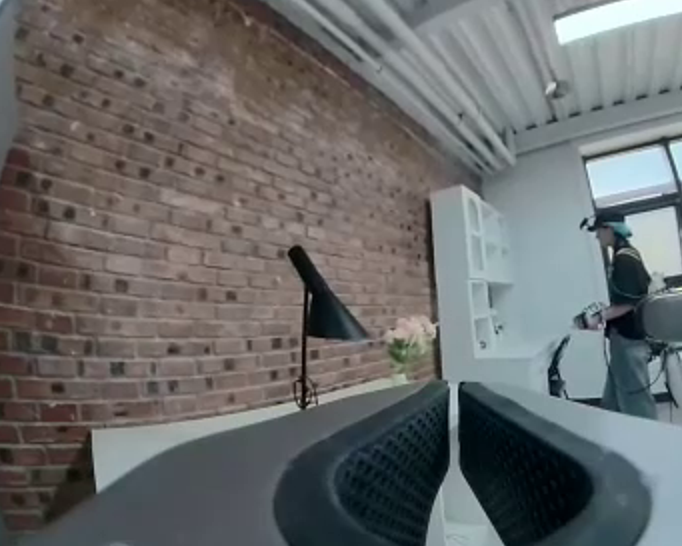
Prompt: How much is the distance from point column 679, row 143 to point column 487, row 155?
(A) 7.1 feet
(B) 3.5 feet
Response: A

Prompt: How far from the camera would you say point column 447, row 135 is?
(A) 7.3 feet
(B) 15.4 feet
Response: A

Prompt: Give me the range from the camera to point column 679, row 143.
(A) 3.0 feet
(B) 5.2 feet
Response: B

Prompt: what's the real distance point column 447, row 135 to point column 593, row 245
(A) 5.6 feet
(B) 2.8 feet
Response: A

